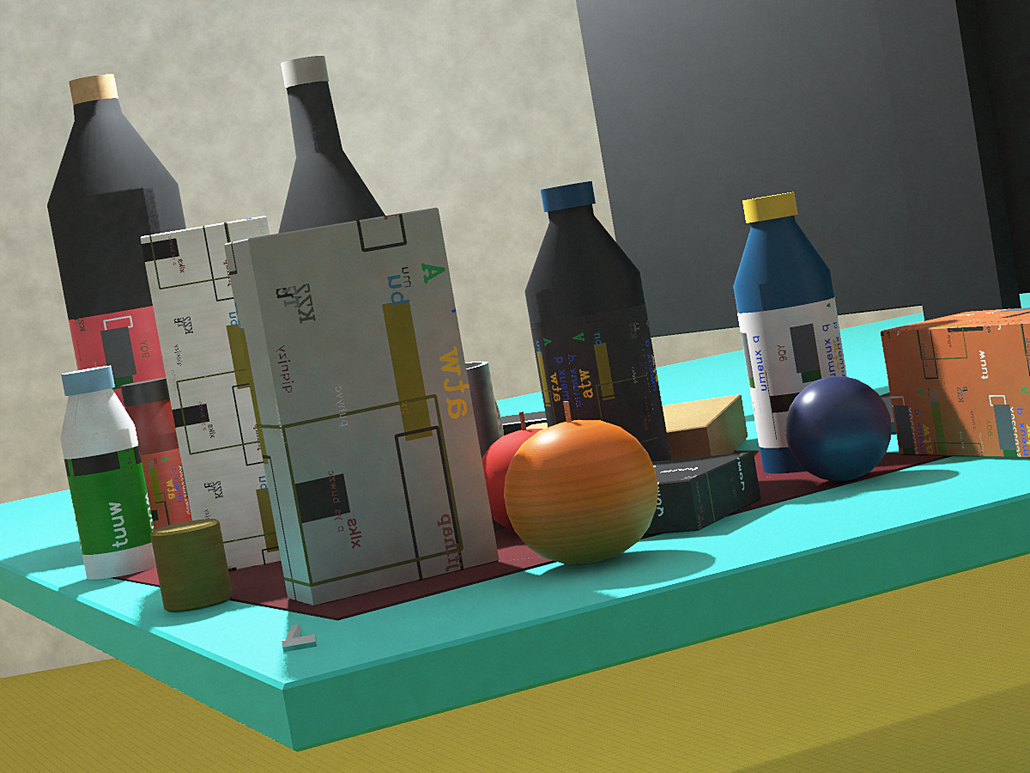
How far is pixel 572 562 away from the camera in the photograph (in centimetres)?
99.4

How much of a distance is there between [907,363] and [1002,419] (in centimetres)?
7.8

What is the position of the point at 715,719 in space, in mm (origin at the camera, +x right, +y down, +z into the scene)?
(299, 496, 3114)

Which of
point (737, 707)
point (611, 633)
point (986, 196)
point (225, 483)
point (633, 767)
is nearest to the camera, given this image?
point (611, 633)

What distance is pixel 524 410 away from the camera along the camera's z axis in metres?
1.91

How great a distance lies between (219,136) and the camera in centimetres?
444.8

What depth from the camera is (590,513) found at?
971mm

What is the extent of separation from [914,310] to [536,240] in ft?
2.73

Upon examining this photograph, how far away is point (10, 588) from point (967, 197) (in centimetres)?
67.6

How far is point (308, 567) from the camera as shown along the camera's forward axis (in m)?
1.01

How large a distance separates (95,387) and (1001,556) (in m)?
0.55

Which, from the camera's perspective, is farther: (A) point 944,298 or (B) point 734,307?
(B) point 734,307

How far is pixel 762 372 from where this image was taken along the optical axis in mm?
1196

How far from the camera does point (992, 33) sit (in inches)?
50.97

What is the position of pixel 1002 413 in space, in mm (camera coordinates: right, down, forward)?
(259, 14, 1108)

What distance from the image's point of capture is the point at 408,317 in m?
1.04

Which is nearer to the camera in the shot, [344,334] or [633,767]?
[344,334]
